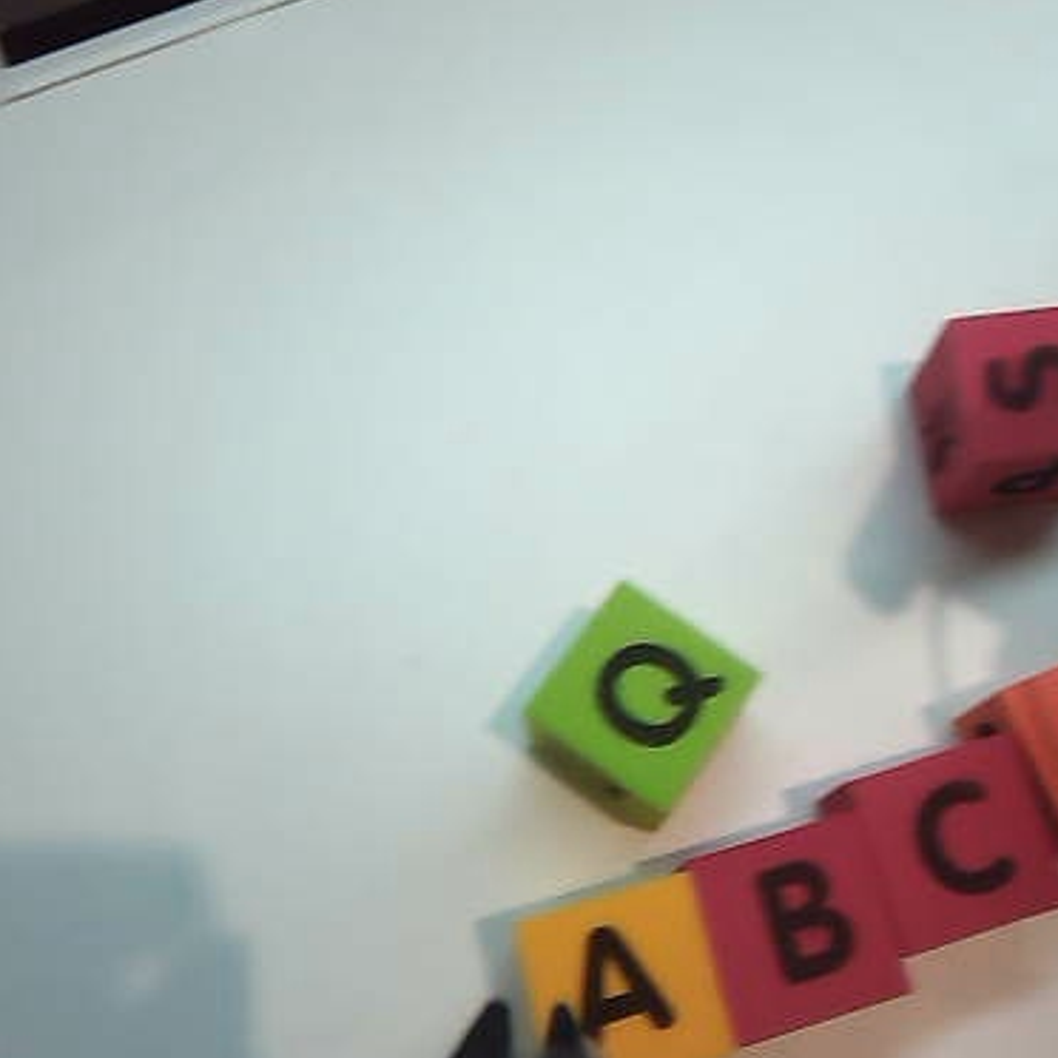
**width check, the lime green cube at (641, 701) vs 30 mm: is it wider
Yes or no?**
yes

